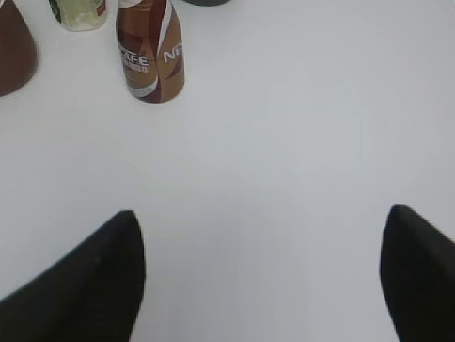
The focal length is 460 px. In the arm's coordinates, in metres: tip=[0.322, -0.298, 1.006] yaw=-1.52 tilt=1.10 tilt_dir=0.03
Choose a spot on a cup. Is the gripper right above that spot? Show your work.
Cup: pixel (2, 52)
Spot straight below the gripper: below the picture
Gap right in the picture ≈ -0.213 m
Gap up in the picture ≈ 0.264 m
Picture right, in the arm's axes = (cos(yaw), sin(yaw)) = (cos(-1.52), sin(-1.52)) = (0.051, -0.999)
Picture up, in the arm's axes = (-sin(yaw), cos(yaw)) = (0.999, 0.051)
Move = gap right × picture right + gap up × picture up = -0.213 × (0.051, -0.999) + 0.264 × (0.999, 0.051) = (0.253, 0.226) m
New position = tip + move = (0.322, -0.298) + (0.253, 0.226) = (0.575, -0.072) m
Distance to move = √(0.253² + 0.226²) = 0.339 m
Lined up (within 0.02 m)? 0.339 ≥ 0.02, so no
